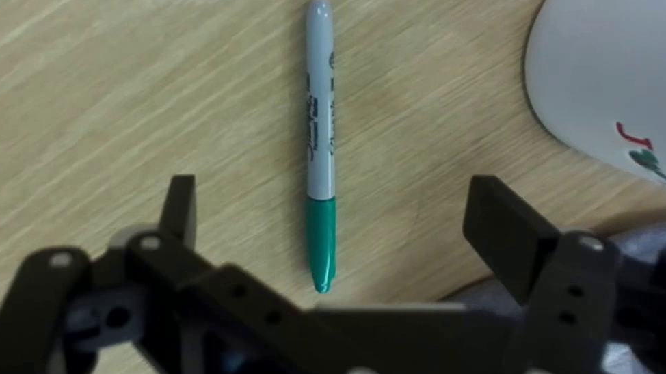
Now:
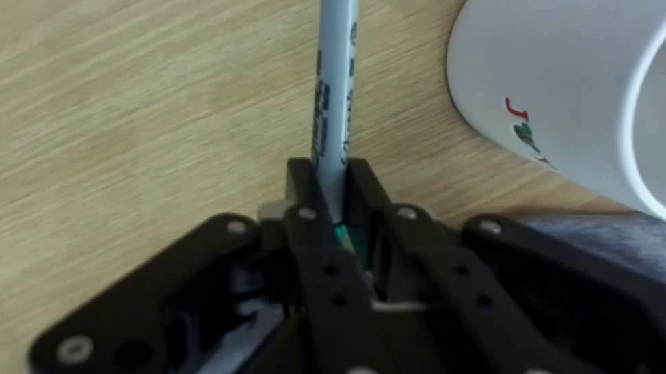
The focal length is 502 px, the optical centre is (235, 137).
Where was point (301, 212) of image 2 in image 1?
on the gripper
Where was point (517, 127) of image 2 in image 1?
[634, 153]
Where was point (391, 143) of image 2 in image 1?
[473, 172]
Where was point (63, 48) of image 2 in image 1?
[111, 137]
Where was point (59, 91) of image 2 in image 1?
[112, 181]
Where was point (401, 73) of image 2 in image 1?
[476, 98]
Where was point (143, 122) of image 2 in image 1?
[205, 196]
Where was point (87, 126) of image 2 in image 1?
[147, 211]
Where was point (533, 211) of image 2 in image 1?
[637, 217]
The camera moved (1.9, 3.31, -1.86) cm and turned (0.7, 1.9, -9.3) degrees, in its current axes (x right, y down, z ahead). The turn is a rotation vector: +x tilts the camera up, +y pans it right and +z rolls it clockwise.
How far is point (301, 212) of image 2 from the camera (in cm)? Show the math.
In image 1: it moves with the camera, so can't triangulate
Depth by eye ~ 12.9 cm
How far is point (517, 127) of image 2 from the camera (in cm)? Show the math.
In image 1: (634, 153)
Lens distortion: small
Without the rotation = (634, 153) rotated by (-0.7, -1.9, 9.3) degrees = (600, 220)
Parallax in y = 220 - 127 = 93 px
Pixels from centre = 220 - 137 = 83 px
Depth = (focal length * move down - pixels from centre * move ahead) / parallax = (502 * 3.31 - 83 * (-1.86)) / 93 = (1661.62 - (-154.38)) / 93 = 1816 / 93 = 19.5 cm
